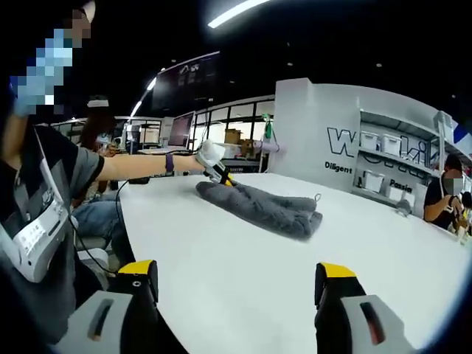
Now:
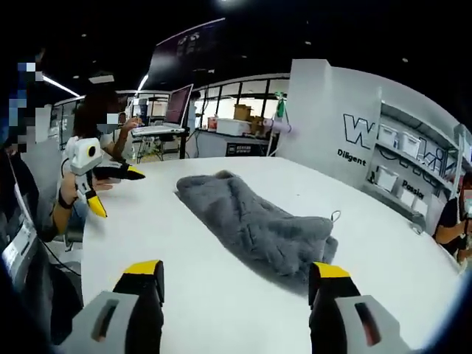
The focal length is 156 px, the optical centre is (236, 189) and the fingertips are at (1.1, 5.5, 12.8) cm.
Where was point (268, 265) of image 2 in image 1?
[273, 220]
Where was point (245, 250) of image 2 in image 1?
[257, 215]
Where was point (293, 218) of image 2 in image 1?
[286, 197]
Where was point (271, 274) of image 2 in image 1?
[276, 229]
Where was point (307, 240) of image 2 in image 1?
[297, 210]
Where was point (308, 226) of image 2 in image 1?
[297, 202]
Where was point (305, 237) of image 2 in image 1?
[295, 208]
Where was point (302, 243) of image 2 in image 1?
[293, 211]
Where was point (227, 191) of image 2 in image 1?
[236, 188]
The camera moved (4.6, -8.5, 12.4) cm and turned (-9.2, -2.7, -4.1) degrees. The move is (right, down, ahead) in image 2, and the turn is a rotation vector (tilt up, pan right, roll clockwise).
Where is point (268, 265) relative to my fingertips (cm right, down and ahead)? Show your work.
In image 1: (273, 220)
Lens distortion: small
Corrected for the turn = (273, 220) rotated by (9.2, 2.7, 4.1) degrees = (279, 198)
Disparity in y = 198 - 265 = -67 px
Pixels from centre = 198 - 189 = 9 px
Depth = (focal length × move down - pixels from centre × move ahead) / disparity = (156 × (-8.5) - 9 × 12.4) / (-67) = (-1326 - 111.6) / (-67) = -1437.6 / (-67) = 21.5 cm
Right of the camera ≈ 4.7 cm
Down from the camera ≈ 11.5 cm
Offset = (right, down, depth) - fingertips = (4.7, 11.5, 21.5) - (1.1, 5.5, 12.8) = (3.6, 6.0, 8.7) cm
Would closing now pinch that exact spot? no
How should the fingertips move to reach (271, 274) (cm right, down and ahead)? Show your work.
In image 1: (276, 229)
Lens distortion: too large to triangulate
Estimated depth ≈ 20.7 cm
Right of the camera ≈ 5.2 cm
Down from the camera ≈ 12.8 cm
Offset = (right, down, depth) - fingertips = (5.2, 12.8, 20.7) - (1.1, 5.5, 12.8) = (4.1, 7.3, 7.9) cm
Would closing now pinch that exact spot? no
